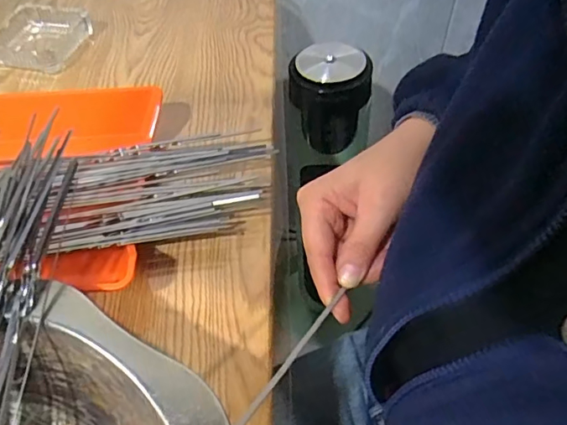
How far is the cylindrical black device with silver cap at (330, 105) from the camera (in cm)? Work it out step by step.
Endpoints: (330, 42), (330, 155)
Real size ≈ 17.1 cm
Size in the image = 155 - 42 = 113 px
Focal length ≈ 500 px
Distance from the camera = focal length · real size / size in the image = 500 · 17.1 / 113 = 75.7 cm
